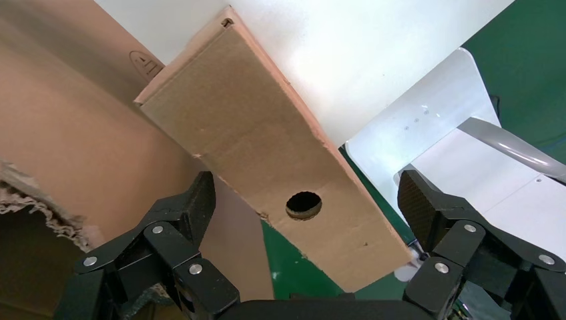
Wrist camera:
Q1. What's the as-the-crow-flies distance from the point at 376,157 to the slim box at 267,153?
A1. ~74.1 centimeters

Q2. The point at 131,207 vs the point at 153,240, which is nearer the lens?
A2. the point at 153,240

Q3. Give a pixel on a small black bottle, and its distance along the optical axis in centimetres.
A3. The camera can't see the small black bottle from here.

